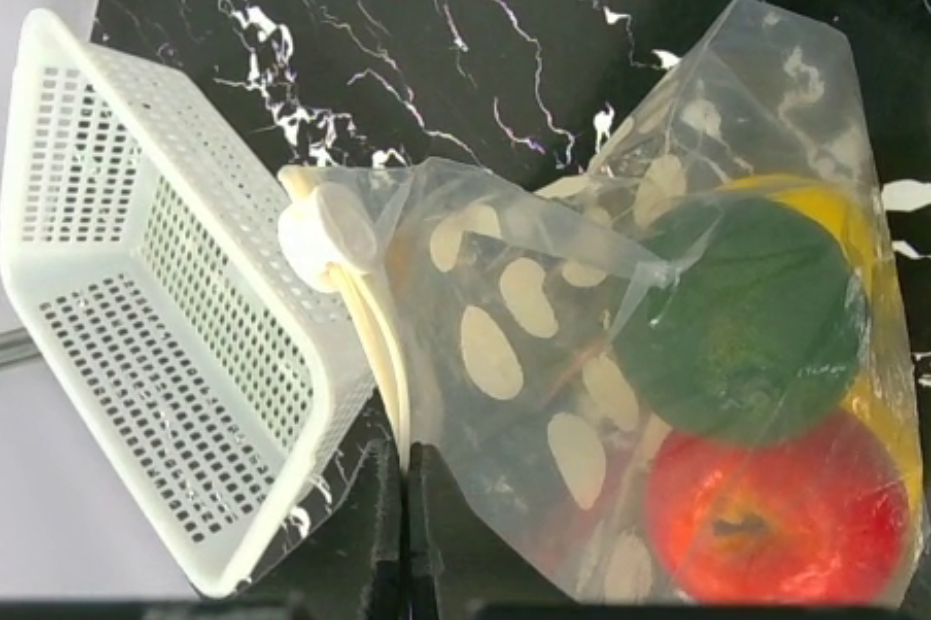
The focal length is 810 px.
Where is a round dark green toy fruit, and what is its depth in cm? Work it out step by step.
Pixel: (744, 351)
Endpoints: (649, 292), (859, 353)
Size in pixels = sqrt((859 - 649)^2 + (353 - 292)^2) = 219 px
Real size ≈ 6.4 cm
Distance = focal length * real size / size in pixels = 810 * 6.4 / 219 = 23.7 cm
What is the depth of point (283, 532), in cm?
67.4
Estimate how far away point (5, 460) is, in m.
0.854
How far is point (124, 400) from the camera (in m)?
0.630
